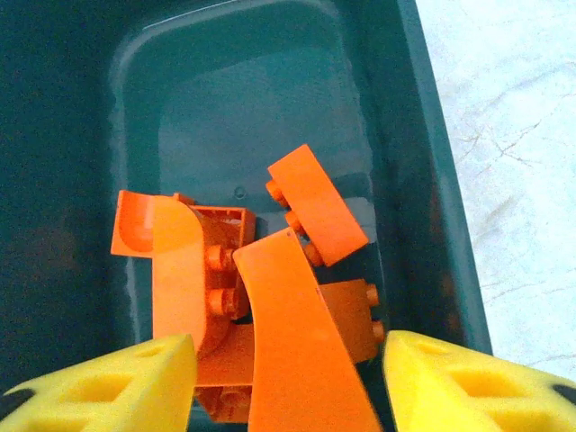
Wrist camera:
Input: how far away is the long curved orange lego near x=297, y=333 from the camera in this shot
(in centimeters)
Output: 9.4 cm.
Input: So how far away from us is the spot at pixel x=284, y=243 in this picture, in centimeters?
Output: 10.7 cm.
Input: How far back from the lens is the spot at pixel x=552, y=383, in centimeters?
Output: 6.3 cm.
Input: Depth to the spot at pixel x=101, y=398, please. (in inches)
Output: 2.9 in.
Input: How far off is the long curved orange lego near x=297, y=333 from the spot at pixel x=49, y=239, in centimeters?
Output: 12.0 cm.
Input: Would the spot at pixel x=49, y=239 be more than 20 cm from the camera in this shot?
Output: No.
